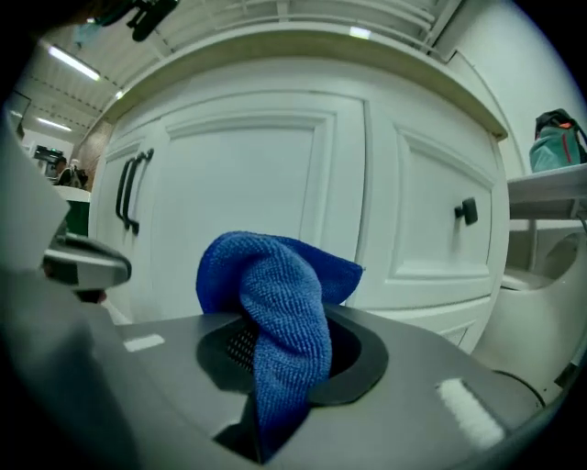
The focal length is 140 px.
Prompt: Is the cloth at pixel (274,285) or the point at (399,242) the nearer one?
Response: The cloth at pixel (274,285)

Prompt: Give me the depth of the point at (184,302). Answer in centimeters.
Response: 13.1 centimeters

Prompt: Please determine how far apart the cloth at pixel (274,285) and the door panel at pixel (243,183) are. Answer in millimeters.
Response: 101 millimeters

